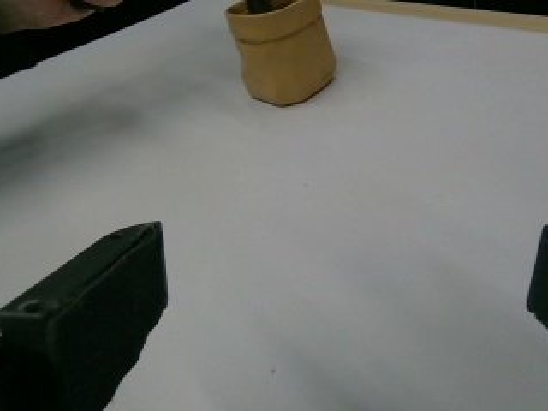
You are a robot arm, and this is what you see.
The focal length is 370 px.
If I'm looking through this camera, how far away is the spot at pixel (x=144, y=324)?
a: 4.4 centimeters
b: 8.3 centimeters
b: 8.3 centimeters

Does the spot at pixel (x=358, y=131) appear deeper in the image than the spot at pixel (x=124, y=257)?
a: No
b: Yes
b: Yes

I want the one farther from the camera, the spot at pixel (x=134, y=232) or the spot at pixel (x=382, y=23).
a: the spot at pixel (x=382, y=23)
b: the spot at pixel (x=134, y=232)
a: the spot at pixel (x=382, y=23)

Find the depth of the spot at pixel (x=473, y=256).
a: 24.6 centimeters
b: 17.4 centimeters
b: 17.4 centimeters

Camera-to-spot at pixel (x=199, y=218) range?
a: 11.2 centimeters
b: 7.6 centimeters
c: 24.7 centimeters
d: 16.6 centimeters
c: 24.7 centimeters

